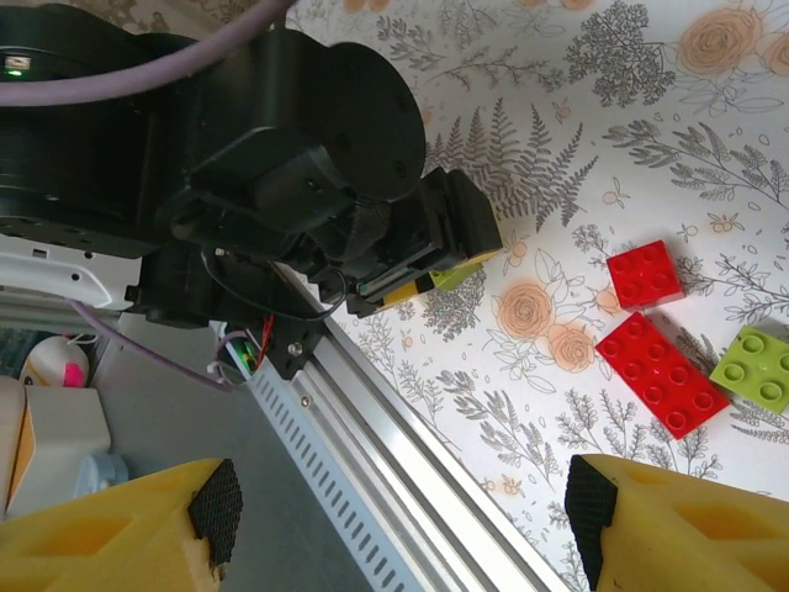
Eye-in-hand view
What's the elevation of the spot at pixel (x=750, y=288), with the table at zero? 0 mm
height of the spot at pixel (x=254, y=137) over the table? 229 mm
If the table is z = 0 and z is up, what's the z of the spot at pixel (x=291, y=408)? 0 mm
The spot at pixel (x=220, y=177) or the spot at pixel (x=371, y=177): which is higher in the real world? the spot at pixel (x=220, y=177)
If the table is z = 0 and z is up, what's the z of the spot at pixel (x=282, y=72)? 228 mm
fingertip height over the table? 228 mm
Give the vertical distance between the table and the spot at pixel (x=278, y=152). 218 mm
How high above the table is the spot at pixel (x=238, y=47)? 232 mm
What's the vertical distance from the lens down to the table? 306 mm
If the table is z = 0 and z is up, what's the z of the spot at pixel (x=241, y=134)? 231 mm
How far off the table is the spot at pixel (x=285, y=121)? 226 mm
